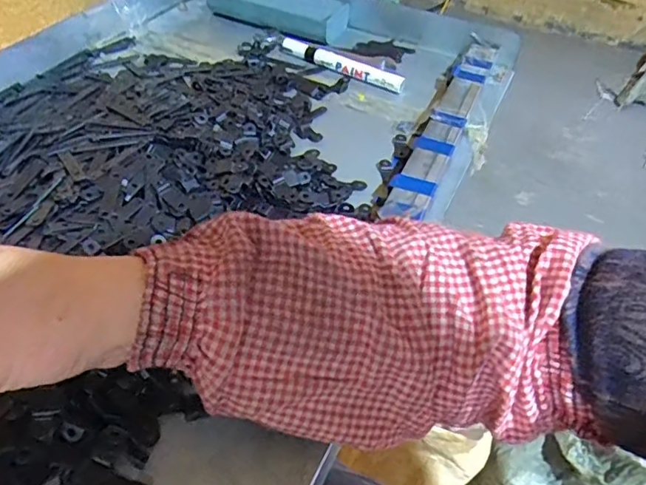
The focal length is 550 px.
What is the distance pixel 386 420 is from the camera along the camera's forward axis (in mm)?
281

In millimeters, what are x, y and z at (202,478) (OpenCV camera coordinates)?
(-60, 118, 276)

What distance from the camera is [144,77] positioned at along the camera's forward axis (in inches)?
20.77

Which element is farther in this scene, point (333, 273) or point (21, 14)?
point (21, 14)

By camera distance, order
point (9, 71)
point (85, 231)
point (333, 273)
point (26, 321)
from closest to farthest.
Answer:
point (26, 321), point (333, 273), point (85, 231), point (9, 71)

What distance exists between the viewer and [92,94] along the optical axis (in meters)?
0.496

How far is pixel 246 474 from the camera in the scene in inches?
10.97

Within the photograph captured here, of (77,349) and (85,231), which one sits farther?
(85,231)

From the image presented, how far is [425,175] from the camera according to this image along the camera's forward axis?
423 mm

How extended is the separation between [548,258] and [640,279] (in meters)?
0.044

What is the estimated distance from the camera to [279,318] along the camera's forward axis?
0.825 feet

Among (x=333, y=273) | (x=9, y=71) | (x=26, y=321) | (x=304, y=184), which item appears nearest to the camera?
(x=26, y=321)

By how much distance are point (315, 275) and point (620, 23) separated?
241.5 centimetres

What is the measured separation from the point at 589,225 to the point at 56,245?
1.722 metres

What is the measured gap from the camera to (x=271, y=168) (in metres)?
0.428

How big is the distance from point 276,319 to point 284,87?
0.339m

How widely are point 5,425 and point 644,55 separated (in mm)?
2503

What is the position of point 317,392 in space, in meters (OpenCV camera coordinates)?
(-0.003, 0.072, 0.265)

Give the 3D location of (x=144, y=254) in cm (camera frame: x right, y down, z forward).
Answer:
(-8.1, 0.6, 25.0)

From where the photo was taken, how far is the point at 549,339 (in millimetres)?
282

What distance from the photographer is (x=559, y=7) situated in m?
2.160

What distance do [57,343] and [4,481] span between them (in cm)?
9.6

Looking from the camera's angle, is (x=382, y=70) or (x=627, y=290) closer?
(x=627, y=290)
